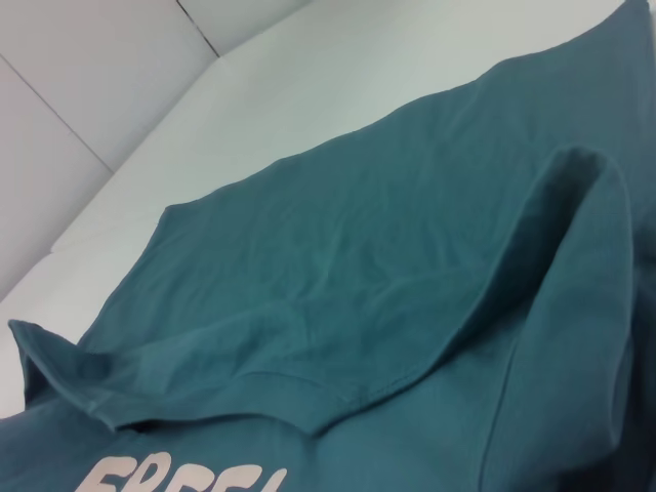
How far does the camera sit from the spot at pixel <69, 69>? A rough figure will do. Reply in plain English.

From the viewpoint of this photo, the spot at pixel <69, 69> is 109 centimeters away.

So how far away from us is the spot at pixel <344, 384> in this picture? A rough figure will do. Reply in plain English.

The range from the camera to the spot at pixel <344, 384> is 32 centimeters.

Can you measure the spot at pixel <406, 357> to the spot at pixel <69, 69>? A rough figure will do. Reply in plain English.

distance from the spot at pixel <406, 357> to the spot at pixel <69, 69> is roughly 100 centimeters

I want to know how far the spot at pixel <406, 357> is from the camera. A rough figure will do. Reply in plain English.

The distance between the lens and the spot at pixel <406, 357> is 31 centimeters.

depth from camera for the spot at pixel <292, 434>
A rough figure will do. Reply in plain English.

Seen from the camera, the spot at pixel <292, 434> lies at a depth of 31 centimeters.

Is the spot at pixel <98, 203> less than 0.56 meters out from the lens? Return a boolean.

False

